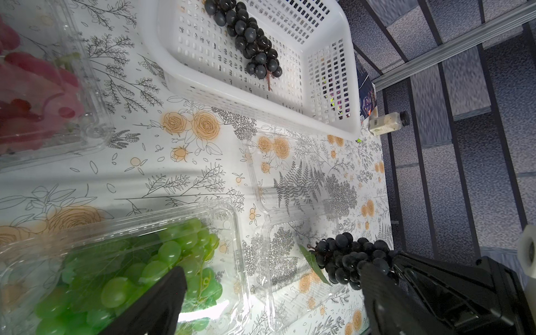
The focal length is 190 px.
**The white basket at pixel column 190, row 47 is how far from the camera?**
27.2 cm.

**How far off are the gripper fingertips from the leaf at pixel column 304, row 250?**
roughly 26.6 cm

**wrist camera: gripper needs up or down to point at the white basket at pixel column 190, row 47?**
Shift up, then it points at the white basket at pixel column 190, row 47.

